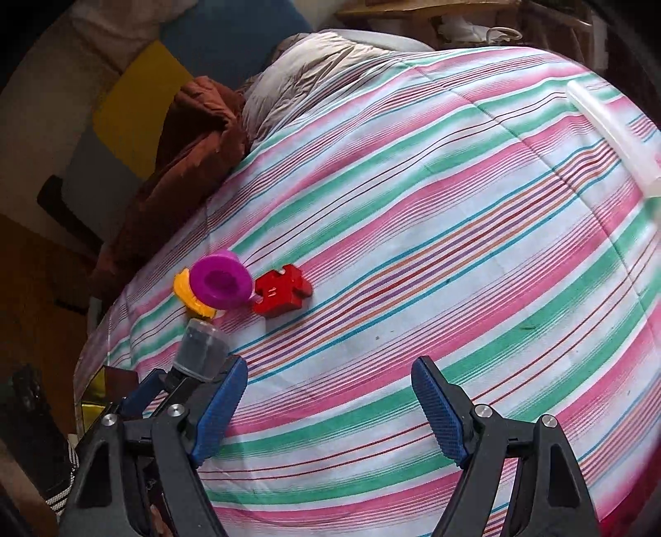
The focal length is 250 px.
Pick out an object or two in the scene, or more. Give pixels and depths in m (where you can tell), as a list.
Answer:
- translucent strip (612, 136)
- red block (283, 291): 0.185 m

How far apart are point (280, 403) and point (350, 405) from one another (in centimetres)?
5.5

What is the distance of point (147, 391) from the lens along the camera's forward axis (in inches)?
6.51

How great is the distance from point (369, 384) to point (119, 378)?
321 mm

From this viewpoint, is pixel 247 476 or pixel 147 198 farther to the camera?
pixel 147 198

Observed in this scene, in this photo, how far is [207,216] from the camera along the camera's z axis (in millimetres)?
292

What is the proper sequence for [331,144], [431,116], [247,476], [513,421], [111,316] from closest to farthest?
[513,421]
[247,476]
[431,116]
[331,144]
[111,316]

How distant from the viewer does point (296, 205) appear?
225mm

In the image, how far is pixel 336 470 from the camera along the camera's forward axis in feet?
0.448

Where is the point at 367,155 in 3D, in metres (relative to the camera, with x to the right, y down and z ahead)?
(0.035, -0.123, 0.208)

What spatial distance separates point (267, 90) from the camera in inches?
14.57

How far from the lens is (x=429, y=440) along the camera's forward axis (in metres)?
0.121

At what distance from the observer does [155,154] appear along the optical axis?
610mm

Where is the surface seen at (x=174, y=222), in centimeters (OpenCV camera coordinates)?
(-22.2, -9.7, 30.8)

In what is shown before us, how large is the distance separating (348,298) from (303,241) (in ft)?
0.222

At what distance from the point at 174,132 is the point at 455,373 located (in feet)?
1.790

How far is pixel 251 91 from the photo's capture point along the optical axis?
452 millimetres

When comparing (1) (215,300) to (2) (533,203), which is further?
(1) (215,300)
